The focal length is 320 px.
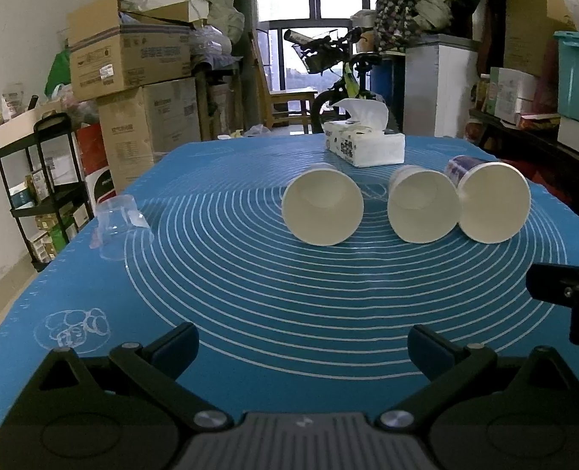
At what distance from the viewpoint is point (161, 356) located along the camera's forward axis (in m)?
0.105

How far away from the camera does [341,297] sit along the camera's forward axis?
22.3 centimetres

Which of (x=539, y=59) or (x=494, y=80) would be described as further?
(x=494, y=80)

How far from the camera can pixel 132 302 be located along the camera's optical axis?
0.227 metres

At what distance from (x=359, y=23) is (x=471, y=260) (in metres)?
2.929

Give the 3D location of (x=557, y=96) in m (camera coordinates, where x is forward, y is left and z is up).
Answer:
(0.695, -0.877, 0.482)

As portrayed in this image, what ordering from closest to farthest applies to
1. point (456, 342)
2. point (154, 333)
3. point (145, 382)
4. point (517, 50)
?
point (145, 382), point (456, 342), point (154, 333), point (517, 50)

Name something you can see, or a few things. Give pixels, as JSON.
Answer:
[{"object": "clear plastic cup", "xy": [119, 228]}]

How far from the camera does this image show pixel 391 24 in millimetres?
1788

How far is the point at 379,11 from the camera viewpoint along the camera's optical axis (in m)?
1.831

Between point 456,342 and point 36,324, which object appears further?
point 36,324

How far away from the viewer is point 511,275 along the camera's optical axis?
0.741ft

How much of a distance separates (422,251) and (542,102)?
1001 mm

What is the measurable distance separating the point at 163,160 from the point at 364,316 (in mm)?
532

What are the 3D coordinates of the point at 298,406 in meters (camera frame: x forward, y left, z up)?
(0.149, -0.004, -0.089)

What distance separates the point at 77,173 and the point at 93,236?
36.17 inches

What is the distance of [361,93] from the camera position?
120.5cm

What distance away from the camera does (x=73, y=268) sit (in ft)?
0.893
